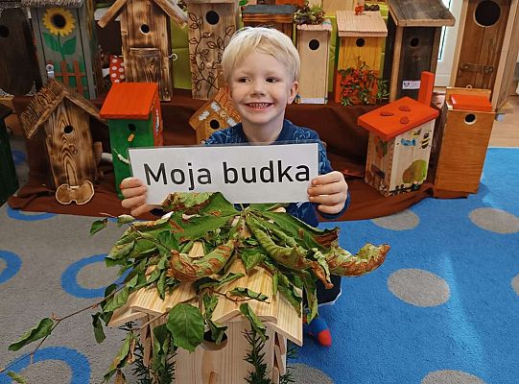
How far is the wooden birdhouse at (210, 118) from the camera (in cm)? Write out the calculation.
Endpoints: (189, 125), (231, 102)
Real span ≈ 16.7 cm
Apparent span = √((231 − 189)² + (125 − 102)²) = 48 px
Focal length ≈ 540 px
Depth = focal length × real span / apparent span = 540 × 16.7 / 48 = 187.9 cm
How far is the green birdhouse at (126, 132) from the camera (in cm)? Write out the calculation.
Endpoints: (152, 82), (120, 195)
Real span ≈ 40.3 cm
Apparent span = √((152 − 120)² + (195 − 82)²) = 117 px
Depth = focal length × real span / apparent span = 540 × 40.3 / 117 = 186.0 cm
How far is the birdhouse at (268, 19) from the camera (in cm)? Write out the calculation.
Endpoints: (241, 15), (293, 22)
Real span ≈ 18.6 cm
Apparent span = √((293 − 241)² + (22 − 15)²) = 52 px
Depth = focal length × real span / apparent span = 540 × 18.6 / 52 = 193.2 cm
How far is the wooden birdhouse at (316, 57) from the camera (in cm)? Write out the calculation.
Endpoints: (313, 24), (313, 103)
Real span ≈ 28.4 cm
Apparent span = 103 − 24 = 79 px
Depth = focal length × real span / apparent span = 540 × 28.4 / 79 = 194.1 cm
